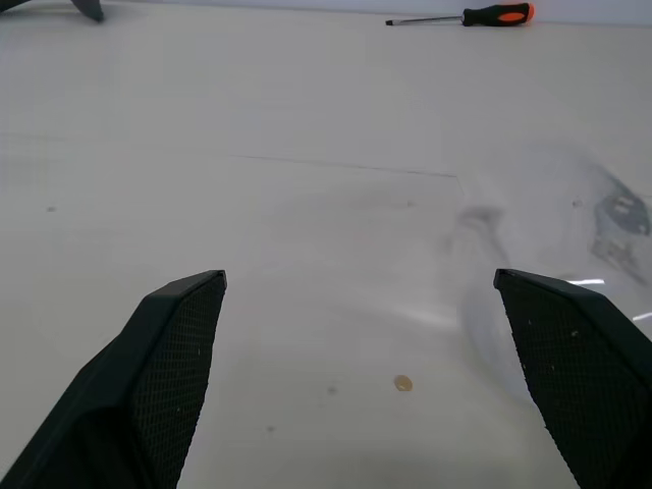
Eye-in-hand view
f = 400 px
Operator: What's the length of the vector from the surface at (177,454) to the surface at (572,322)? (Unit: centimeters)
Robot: 7.5
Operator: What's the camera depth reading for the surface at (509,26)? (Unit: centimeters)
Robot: 57.6
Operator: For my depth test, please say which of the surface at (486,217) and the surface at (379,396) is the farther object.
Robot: surface at (486,217)
